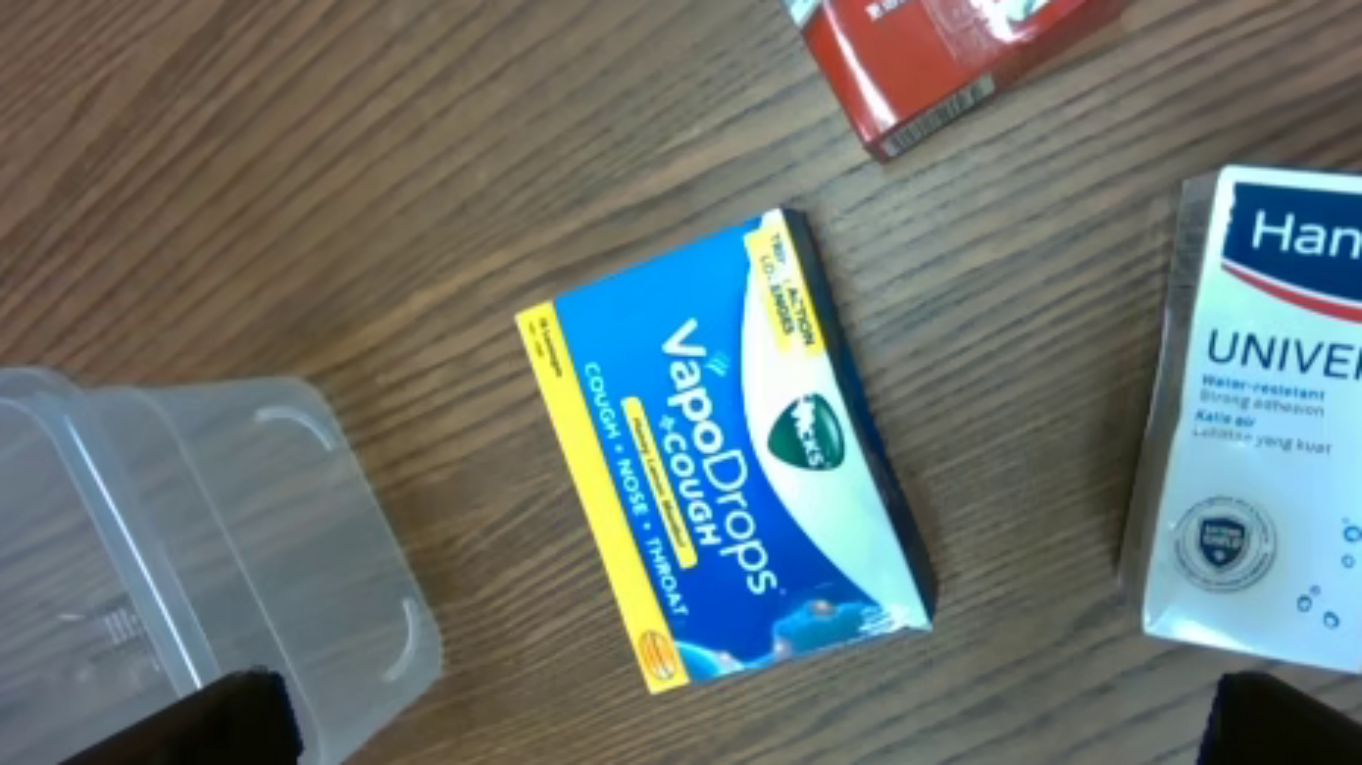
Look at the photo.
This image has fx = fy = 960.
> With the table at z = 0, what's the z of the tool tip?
0.177 m
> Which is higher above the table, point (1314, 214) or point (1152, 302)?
point (1314, 214)
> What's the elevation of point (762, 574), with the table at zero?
0.028 m
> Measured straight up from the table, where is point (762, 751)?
0.000 m
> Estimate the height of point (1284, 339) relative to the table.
0.036 m
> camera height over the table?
0.265 m
